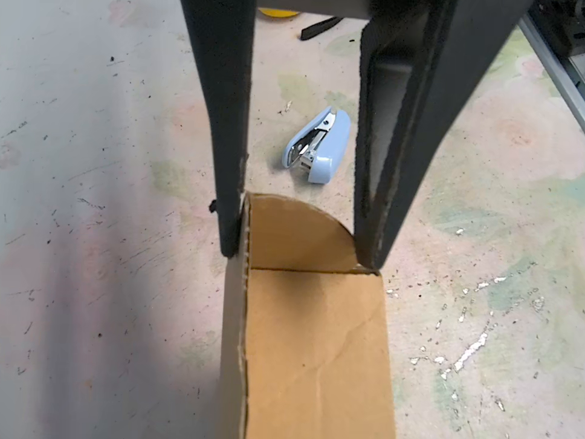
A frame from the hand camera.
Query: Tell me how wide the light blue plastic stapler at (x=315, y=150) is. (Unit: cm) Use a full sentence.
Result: A grasp on the light blue plastic stapler at (x=315, y=150) requires a jaw opening of about 3.9 cm.
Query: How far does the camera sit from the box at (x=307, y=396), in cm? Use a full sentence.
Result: Looking through the camera, the box at (x=307, y=396) is about 12.3 cm away.
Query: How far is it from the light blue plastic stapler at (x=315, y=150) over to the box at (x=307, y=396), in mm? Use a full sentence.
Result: In the real scene, the light blue plastic stapler at (x=315, y=150) and the box at (x=307, y=396) are separated by 229 mm, point to point.
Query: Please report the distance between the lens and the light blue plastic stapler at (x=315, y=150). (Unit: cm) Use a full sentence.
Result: From the viewpoint of this photo, the light blue plastic stapler at (x=315, y=150) is 31.6 cm away.
